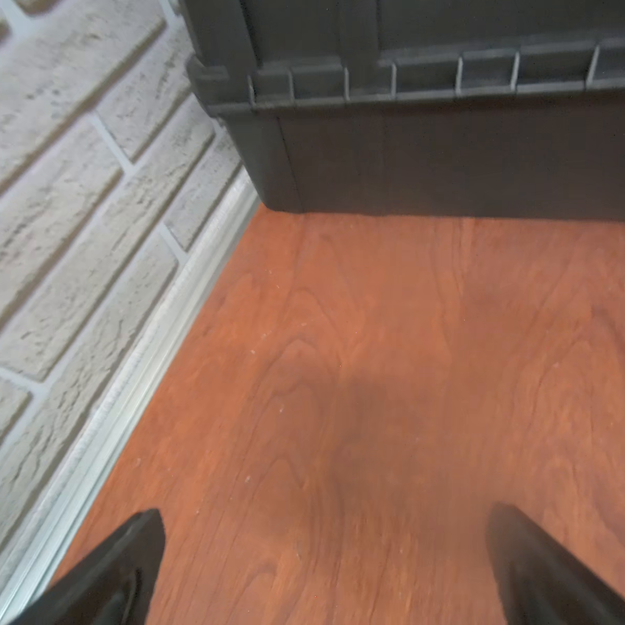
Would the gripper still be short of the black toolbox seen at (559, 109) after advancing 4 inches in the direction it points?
yes
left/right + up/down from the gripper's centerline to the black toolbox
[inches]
4.8 inches right, then 3.8 inches up
